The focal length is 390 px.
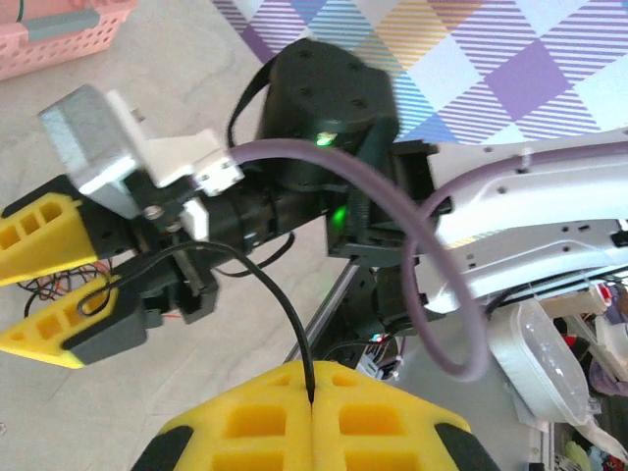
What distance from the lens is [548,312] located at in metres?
0.97

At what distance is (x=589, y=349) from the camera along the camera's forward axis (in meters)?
1.12

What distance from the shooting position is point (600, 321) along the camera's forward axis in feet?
3.85

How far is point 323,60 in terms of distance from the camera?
192mm

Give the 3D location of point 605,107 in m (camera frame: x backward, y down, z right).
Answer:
(-0.556, -0.189, 0.434)

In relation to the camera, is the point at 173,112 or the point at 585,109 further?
the point at 585,109

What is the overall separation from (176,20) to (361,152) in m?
0.53

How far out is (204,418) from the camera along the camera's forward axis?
0.07 m

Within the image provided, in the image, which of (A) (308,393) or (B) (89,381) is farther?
(B) (89,381)

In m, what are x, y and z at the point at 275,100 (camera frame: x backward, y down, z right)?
(-0.182, -0.064, -0.016)

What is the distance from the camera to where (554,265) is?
13.93 inches

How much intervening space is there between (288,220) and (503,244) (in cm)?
25.4

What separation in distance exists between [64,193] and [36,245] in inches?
1.13

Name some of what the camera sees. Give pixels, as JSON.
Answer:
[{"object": "thin black cable", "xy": [280, 295]}]

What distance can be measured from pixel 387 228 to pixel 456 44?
0.49m

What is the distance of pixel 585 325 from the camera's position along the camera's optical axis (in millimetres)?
1113

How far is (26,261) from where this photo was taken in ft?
0.63

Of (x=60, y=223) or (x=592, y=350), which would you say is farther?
(x=592, y=350)
